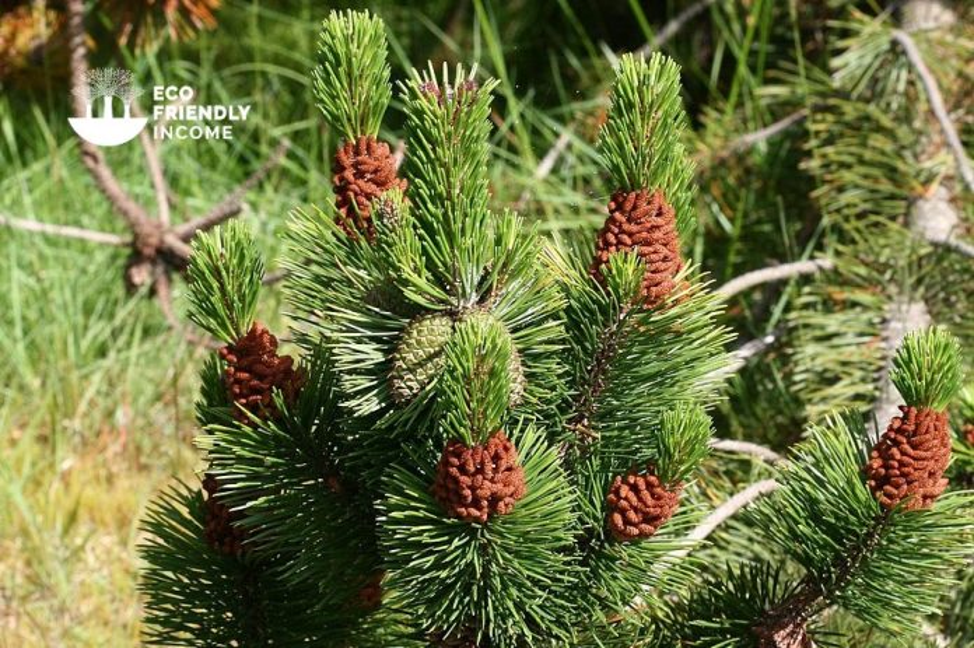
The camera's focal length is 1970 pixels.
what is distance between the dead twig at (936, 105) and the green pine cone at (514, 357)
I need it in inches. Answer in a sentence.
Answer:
The real-world distance between the dead twig at (936, 105) and the green pine cone at (514, 357) is approximately 18.1 inches.
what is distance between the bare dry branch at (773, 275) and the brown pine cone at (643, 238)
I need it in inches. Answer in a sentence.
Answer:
The real-world distance between the bare dry branch at (773, 275) and the brown pine cone at (643, 238) is approximately 14.4 inches.
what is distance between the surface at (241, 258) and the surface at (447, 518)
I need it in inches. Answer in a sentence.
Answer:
The real-world distance between the surface at (241, 258) and the surface at (447, 518) is approximately 5.1 inches.
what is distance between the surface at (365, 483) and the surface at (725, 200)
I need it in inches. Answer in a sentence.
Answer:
The real-world distance between the surface at (365, 483) and the surface at (725, 200) is approximately 22.4 inches.
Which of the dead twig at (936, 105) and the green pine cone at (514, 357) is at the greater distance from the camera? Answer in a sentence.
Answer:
Of the pair the dead twig at (936, 105) and the green pine cone at (514, 357), the one farther out is the dead twig.
